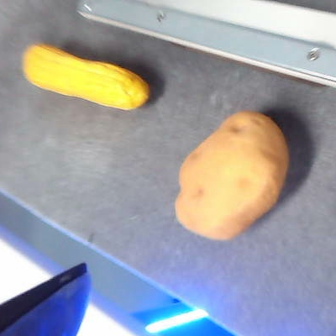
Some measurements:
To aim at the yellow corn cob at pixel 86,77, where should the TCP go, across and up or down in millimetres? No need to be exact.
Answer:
Left: 113 mm and up: 53 mm
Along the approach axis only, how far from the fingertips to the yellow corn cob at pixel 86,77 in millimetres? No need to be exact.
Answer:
Around 216 mm
